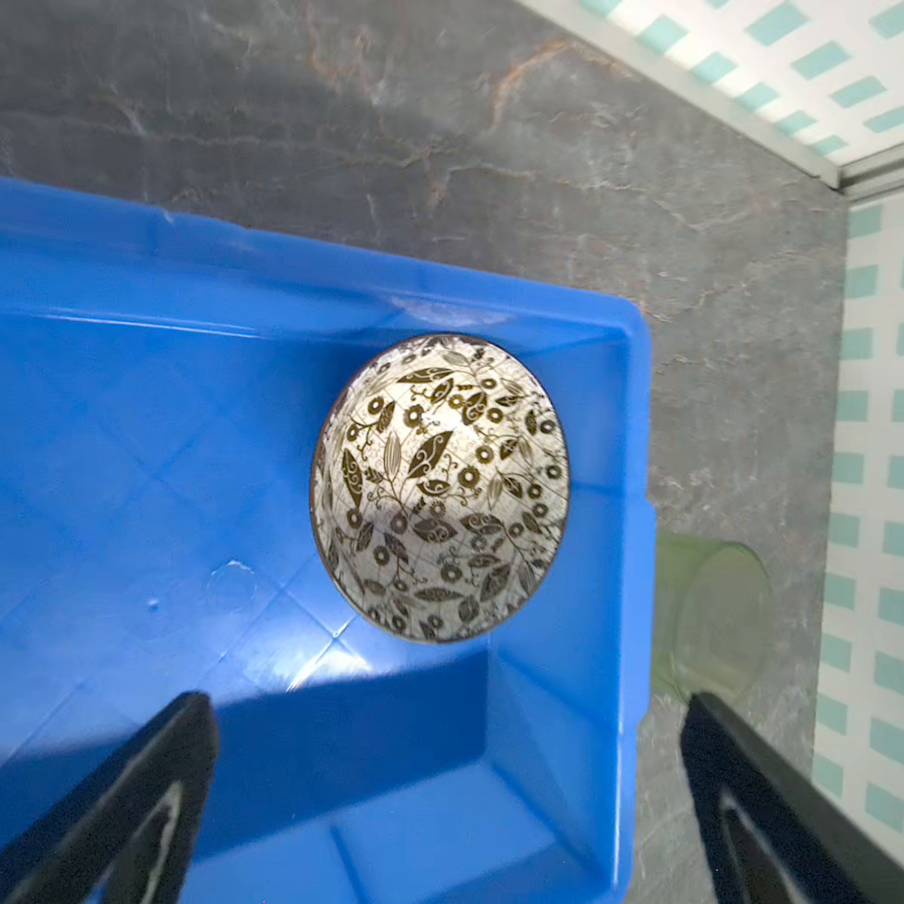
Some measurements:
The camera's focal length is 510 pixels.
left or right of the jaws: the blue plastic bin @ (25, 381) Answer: Compared with the jaws, the blue plastic bin @ (25, 381) is off to the left.
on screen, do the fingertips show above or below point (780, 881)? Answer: In the camera image, the fingertips are above point (780, 881).
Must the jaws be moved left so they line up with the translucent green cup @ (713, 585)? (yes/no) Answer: No.
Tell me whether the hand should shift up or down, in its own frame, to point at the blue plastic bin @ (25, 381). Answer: In the gripper's own frame, the vertical direction toward the blue plastic bin @ (25, 381) is up.
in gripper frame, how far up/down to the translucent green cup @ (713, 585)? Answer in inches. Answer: For the arm to point straight at the translucent green cup @ (713, 585), its up/down shift in the gripper's own frame is 3.4 in down.
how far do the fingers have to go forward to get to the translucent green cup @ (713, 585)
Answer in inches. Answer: Measured along the approach axis, the fingertips are short of the translucent green cup @ (713, 585) by 5.1 in.
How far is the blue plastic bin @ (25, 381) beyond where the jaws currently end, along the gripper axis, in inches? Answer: The gripper's remaining advance to be level with the blue plastic bin @ (25, 381) is 4.5 in.
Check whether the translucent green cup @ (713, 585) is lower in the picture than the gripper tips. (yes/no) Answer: No.
